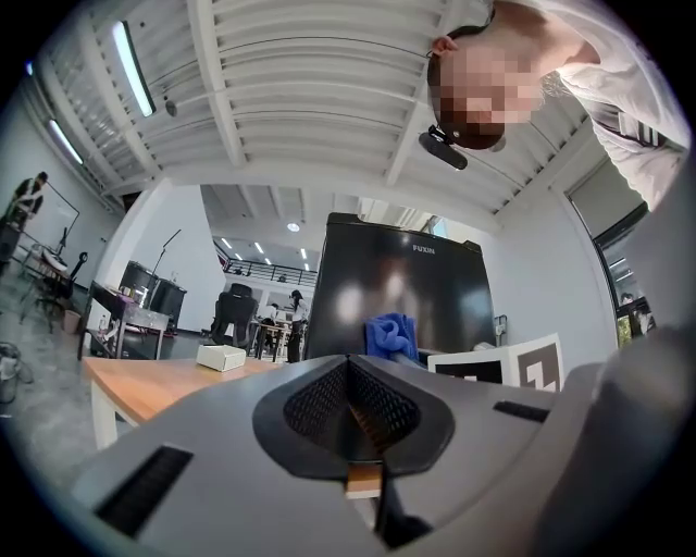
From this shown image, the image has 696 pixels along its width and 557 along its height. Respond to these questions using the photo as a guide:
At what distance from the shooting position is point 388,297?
0.286m

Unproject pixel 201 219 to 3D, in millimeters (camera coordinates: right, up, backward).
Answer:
(-3545, 1396, -3170)

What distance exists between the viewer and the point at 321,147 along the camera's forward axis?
5.261 feet

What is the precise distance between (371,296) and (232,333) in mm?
2126

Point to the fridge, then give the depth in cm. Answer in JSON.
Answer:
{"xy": [397, 293], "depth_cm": 29.1}

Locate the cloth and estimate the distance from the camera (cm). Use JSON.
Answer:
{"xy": [393, 336], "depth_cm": 21.7}

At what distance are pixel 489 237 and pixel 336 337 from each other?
3.128 meters

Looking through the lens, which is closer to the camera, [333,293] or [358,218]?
[333,293]

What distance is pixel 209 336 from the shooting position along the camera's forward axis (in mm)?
3659

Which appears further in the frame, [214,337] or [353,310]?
[214,337]

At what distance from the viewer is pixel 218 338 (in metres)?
1.644

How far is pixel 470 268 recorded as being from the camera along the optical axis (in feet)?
1.100

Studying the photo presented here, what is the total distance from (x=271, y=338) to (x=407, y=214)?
17.882 ft

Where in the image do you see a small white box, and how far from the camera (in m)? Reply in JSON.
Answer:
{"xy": [220, 356], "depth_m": 0.564}

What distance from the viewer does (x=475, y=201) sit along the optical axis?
194.0 cm

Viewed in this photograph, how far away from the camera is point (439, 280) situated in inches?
12.21

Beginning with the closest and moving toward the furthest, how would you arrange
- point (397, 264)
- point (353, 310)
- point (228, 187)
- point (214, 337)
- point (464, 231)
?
1. point (353, 310)
2. point (397, 264)
3. point (214, 337)
4. point (464, 231)
5. point (228, 187)

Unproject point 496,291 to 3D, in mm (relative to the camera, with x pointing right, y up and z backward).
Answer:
(2260, -230, -1949)

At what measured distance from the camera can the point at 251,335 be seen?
1.986m

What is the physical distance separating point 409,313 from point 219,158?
9.347 feet
